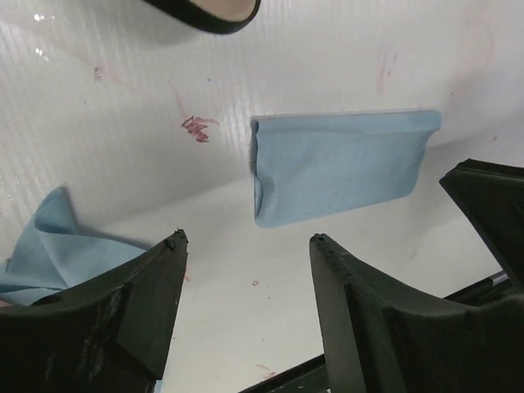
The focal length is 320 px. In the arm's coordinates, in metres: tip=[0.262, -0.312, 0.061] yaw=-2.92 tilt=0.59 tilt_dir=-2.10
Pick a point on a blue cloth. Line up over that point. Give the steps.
Blue cloth: pixel (322, 165)
Spot straight below the gripper: (221, 202)
Gap right in the picture ≈ 0.067 m
Gap up in the picture ≈ 0.012 m
Picture right, in the arm's axes = (cos(yaw), sin(yaw)) = (cos(-2.92), sin(-2.92)) = (-0.976, -0.220)
Picture up, in the arm's axes = (-sin(yaw), cos(yaw)) = (0.220, -0.976)
Move = gap right × picture right + gap up × picture up = 0.067 × (-0.976, -0.220) + 0.012 × (0.220, -0.976) = (-0.063, -0.026) m
New position = tip + move = (0.262, -0.312) + (-0.063, -0.026) = (0.199, -0.338) m
Distance to move = √((-0.063)² + (-0.026)²) = 0.068 m
Lined up already (within 0.02 m)? 0.068 ≥ 0.02, so no
